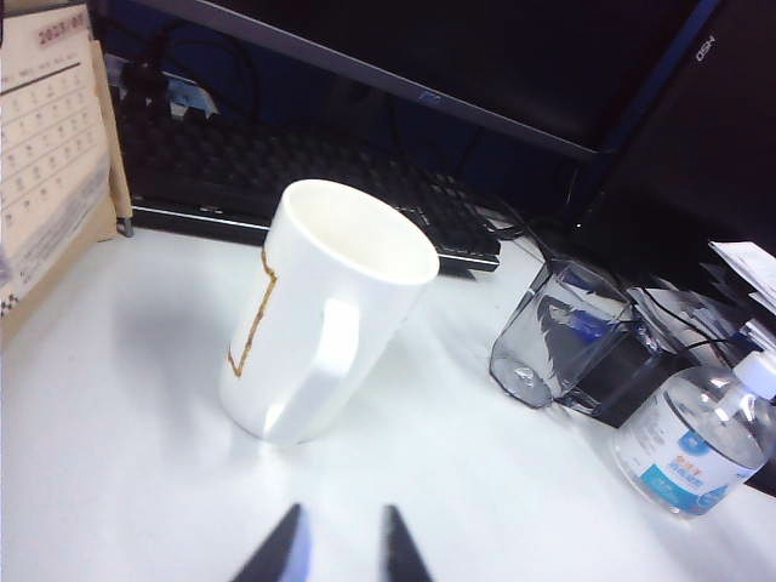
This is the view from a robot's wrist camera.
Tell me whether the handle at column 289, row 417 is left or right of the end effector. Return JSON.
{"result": "left"}
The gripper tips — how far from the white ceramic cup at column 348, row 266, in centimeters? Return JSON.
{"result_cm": 14.6}
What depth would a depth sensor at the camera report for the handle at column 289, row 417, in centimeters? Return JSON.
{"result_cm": 24.7}
